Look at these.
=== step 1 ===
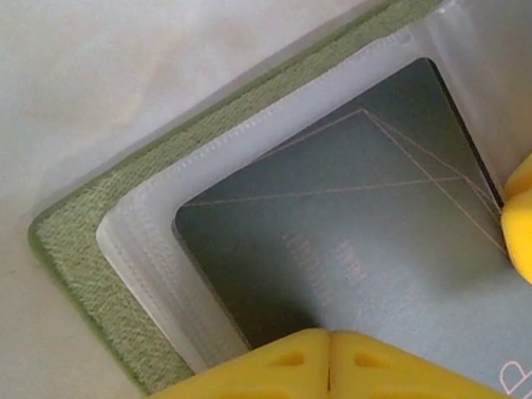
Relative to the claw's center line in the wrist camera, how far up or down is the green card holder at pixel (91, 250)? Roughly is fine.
Up 2cm.
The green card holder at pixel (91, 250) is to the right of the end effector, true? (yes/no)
No.
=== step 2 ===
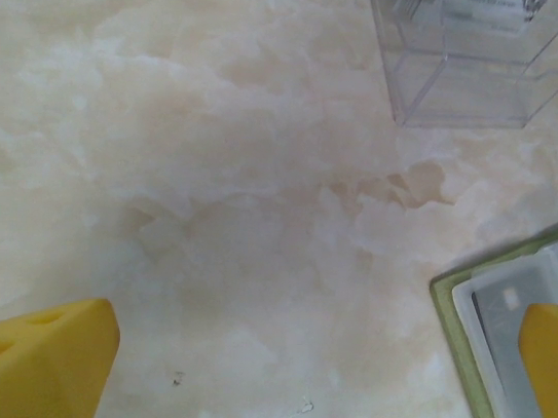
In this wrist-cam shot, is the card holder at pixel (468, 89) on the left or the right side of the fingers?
Right.
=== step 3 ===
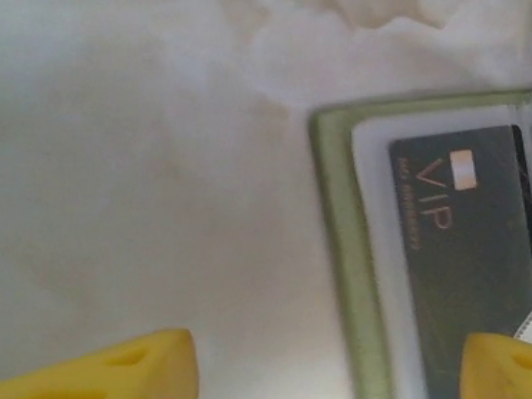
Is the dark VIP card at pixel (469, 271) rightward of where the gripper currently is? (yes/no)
Yes.
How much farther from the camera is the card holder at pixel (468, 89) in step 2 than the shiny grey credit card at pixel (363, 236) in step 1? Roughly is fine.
16cm.
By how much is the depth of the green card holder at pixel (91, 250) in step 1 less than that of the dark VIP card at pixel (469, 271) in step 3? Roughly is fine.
8cm.
